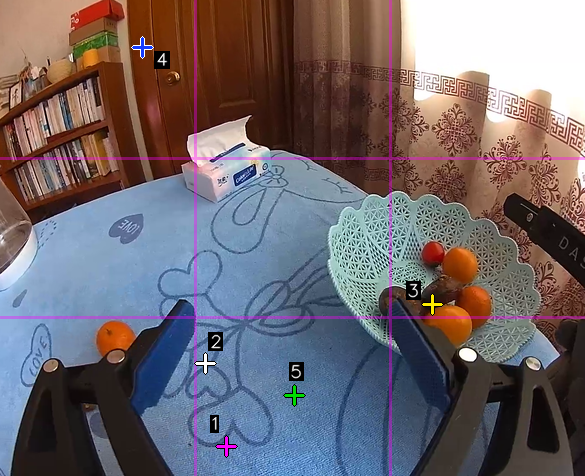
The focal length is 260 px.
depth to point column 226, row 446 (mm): 135
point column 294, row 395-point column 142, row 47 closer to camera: point column 294, row 395
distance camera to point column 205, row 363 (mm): 190
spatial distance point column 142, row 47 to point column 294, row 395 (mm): 1423
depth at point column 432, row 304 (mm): 196
